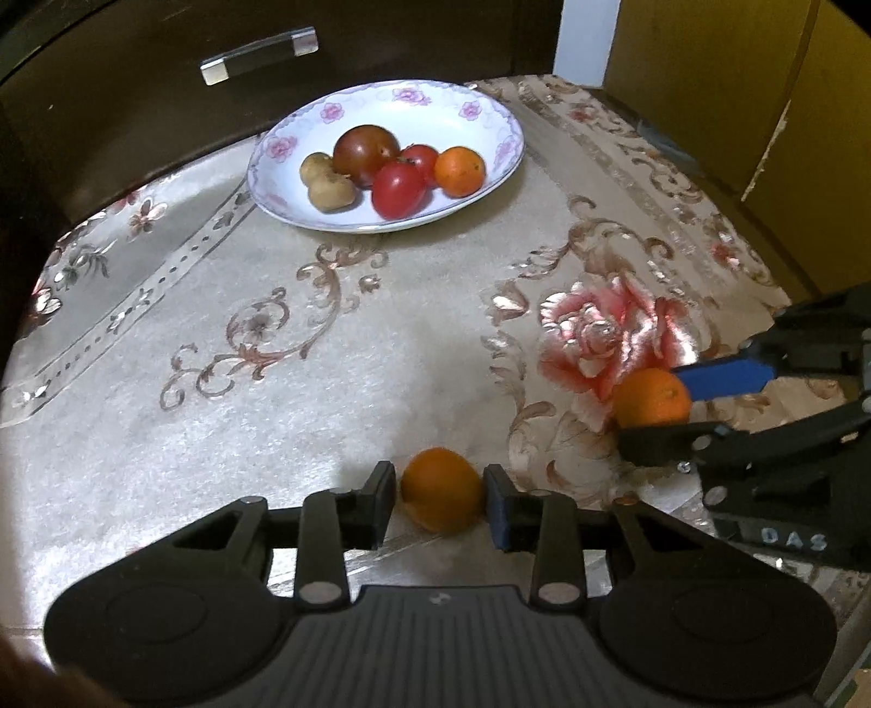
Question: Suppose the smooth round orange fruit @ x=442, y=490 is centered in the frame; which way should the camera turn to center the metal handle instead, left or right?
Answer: left

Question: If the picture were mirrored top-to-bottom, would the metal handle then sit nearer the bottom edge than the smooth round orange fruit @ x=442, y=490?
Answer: yes

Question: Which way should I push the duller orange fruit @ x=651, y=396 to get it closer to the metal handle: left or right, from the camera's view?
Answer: left

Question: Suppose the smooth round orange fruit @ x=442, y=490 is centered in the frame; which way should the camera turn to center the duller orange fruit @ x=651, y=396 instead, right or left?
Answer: right

